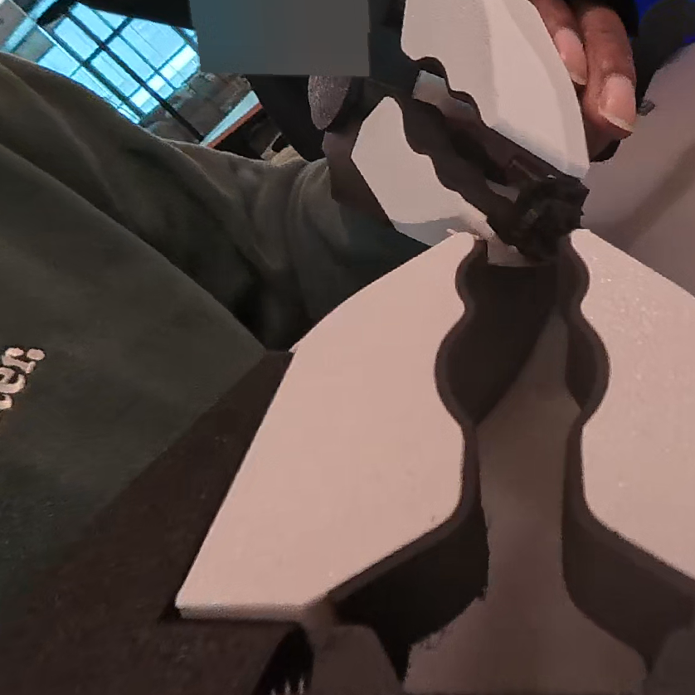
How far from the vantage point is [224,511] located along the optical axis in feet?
0.263

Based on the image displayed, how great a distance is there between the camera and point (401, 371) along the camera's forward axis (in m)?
0.093

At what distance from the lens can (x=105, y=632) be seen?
0.072 m

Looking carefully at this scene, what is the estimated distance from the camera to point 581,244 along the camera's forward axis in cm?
11.2

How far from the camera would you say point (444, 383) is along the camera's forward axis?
0.091 meters

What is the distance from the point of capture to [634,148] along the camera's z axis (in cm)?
34.7

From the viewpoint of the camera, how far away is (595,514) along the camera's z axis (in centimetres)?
6.9

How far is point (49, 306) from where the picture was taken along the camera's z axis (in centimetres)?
31.0
